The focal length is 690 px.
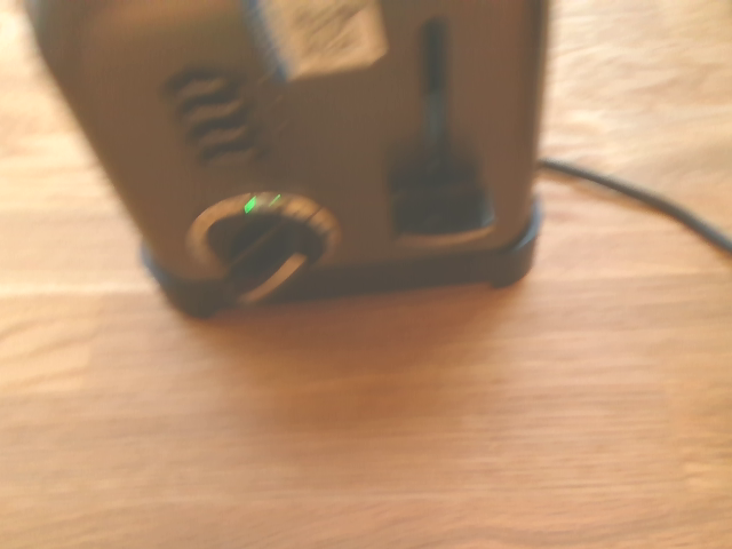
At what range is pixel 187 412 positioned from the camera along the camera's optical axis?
299 mm

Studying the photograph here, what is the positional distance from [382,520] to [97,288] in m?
0.174

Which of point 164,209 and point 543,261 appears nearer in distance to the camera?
point 164,209

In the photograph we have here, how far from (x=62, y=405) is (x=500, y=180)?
210 mm

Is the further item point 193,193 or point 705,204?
point 705,204

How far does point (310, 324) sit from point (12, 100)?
236 mm

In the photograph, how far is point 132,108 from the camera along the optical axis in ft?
0.703

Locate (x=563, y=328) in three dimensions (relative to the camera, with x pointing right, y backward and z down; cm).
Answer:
(8.6, -30.7, 2.7)

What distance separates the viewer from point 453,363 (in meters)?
0.301

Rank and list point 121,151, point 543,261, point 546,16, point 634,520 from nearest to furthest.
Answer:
point 546,16
point 121,151
point 634,520
point 543,261

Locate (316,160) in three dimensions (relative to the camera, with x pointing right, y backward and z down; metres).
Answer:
(-0.018, -0.241, -0.037)

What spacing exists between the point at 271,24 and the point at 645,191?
0.220 meters

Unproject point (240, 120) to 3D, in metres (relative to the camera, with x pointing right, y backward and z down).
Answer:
(-0.040, -0.222, -0.047)

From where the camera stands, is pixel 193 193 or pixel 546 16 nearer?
pixel 546 16

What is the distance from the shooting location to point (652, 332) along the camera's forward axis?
11.96 inches

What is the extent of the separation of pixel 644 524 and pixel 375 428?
0.354 ft

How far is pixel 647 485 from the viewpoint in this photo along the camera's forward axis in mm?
270

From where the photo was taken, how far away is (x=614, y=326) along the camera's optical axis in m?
0.306

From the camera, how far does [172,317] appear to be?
0.324 m

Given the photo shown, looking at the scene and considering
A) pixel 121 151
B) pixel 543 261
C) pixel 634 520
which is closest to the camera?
pixel 121 151

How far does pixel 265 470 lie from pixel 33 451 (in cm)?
10.0

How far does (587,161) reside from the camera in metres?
0.355

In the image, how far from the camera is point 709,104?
1.211 feet
